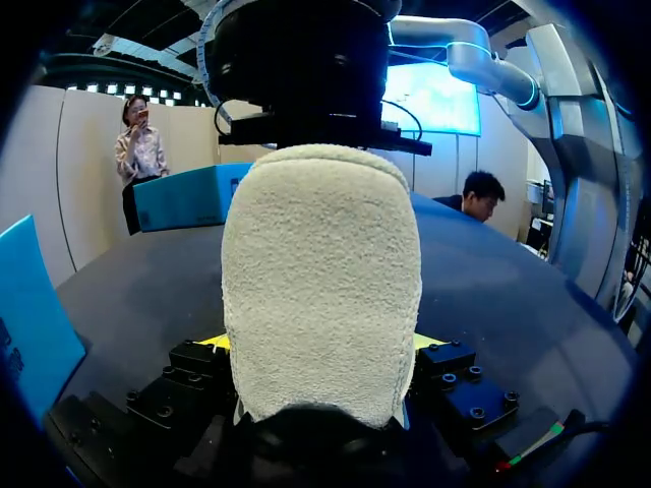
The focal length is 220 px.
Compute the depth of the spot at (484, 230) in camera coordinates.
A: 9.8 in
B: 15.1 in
B
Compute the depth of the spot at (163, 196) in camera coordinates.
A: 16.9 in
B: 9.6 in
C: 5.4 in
A
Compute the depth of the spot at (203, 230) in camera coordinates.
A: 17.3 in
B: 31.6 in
A
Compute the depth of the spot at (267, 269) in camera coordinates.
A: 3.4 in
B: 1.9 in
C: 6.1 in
B
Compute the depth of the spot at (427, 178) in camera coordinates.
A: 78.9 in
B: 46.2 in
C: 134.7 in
A
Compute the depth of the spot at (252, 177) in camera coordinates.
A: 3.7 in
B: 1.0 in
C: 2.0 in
C
